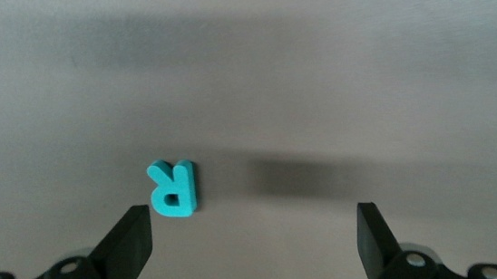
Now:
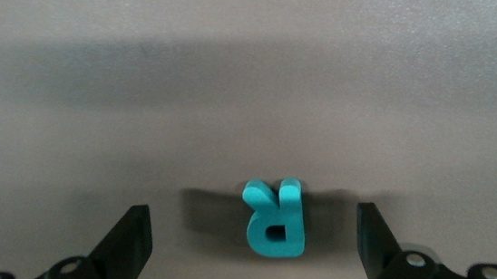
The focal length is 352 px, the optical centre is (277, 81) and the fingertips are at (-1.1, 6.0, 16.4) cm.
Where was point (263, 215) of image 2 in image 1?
[162, 186]
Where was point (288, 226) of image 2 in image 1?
[181, 195]
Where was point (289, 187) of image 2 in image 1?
[180, 167]
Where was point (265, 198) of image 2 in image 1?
[163, 174]
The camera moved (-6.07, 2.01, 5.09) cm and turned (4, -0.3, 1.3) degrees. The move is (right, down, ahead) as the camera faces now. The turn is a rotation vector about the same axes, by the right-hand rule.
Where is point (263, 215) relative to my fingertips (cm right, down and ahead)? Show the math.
Same point in image 1: (162, 186)
Lens distortion: small
Without the rotation = (162, 186) rotated by (-4, 0.3, -1.3) degrees = (164, 216)
Parallax in x = 164 − 263 = -99 px
Pixels from centre = 164 − 277 = -113 px
Depth = (focal length × move right − pixels from centre × move ahead) ÷ parallax = (352 × (-6.07) − (-113) × 5.09) ÷ (-99) = (-2136.64 − (-575.17)) ÷ (-99) = -1561.47 ÷ (-99) = 15.8 cm
Right of the camera = (x − centre x) × depth ÷ focal length = (263 − 277) × 15.8 ÷ 352 = -0.6 cm
Down from the camera = (y − centre y) × depth ÷ focal length = (215 − 81) × 15.8 ÷ 352 = 6.0 cm
Offset = (right, down, depth) − fingertips = (-0.6, 6.0, 15.8) − (-1.1, 6.0, 16.4) = (0.5, 0.0, -0.6) cm
Between the fingers? yes
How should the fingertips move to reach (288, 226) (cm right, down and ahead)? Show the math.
Same point in image 1: (181, 195)
Lens distortion: small
Without the rotation = (181, 195) rotated by (-4, 0.3, -1.3) degrees = (183, 225)
Parallax in x = 183 − 288 = -105 px
Pixels from centre = 183 − 277 = -94 px
Depth = (focal length × move right − pixels from centre × move ahead) ÷ parallax = (352 × (-6.07) − (-94) × 5.09) ÷ (-105) = (-2136.64 − (-478.46)) ÷ (-105) = -1658.18 ÷ (-105) = 15.8 cm
Right of the camera = (x − centre x) × depth ÷ focal length = (288 − 277) × 15.8 ÷ 352 = 0.5 cm
Down from the camera = (y − centre y) × depth ÷ focal length = (226 − 81) × 15.8 ÷ 352 = 6.5 cm
Offset = (right, down, depth) − fingertips = (0.5, 6.5, 15.8) − (-1.1, 6.0, 16.4) = (1.6, 0.5, -0.6) cm
Between the fingers? yes
